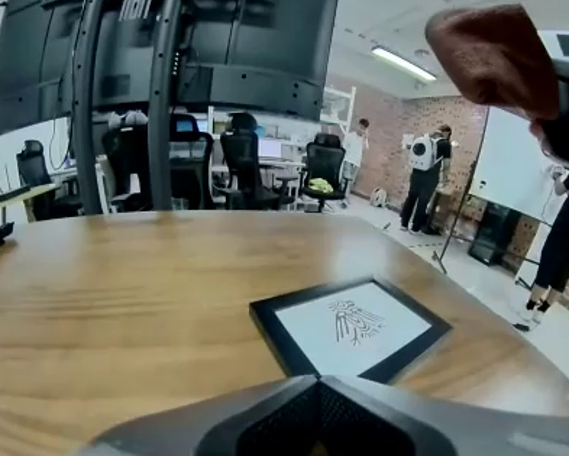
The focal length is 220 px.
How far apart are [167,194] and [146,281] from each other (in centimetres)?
39.6

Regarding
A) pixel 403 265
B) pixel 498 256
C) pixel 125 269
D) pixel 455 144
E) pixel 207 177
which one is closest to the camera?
pixel 125 269

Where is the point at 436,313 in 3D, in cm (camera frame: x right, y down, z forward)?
(16.0, 8.6, 18.4)

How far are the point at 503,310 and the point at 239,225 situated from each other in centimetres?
220.7

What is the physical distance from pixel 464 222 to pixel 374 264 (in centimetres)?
339.9

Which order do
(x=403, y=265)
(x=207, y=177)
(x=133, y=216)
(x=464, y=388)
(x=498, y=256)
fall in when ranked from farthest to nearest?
(x=498, y=256) → (x=207, y=177) → (x=133, y=216) → (x=403, y=265) → (x=464, y=388)

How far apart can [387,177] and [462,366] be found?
4544 mm

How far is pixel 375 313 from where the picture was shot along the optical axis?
6.74 inches

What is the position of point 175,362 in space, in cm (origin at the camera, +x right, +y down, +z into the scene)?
(-7.5, 8.7, 12.2)

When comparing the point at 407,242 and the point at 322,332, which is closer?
the point at 322,332

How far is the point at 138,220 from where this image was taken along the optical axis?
38.1 cm

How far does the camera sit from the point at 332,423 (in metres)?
0.075

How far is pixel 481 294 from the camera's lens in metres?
1.461

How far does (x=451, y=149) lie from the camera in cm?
233.4

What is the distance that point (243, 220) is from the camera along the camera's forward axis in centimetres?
41.5

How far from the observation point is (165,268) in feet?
0.768

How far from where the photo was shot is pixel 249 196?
184.9 centimetres

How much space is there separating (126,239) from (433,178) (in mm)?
3184

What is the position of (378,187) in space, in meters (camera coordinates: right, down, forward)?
(1.929, -0.885, 4.289)

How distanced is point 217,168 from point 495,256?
3863mm

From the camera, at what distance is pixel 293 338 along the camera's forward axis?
0.142 meters

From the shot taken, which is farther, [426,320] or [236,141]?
[236,141]

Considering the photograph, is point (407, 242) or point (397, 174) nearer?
point (407, 242)
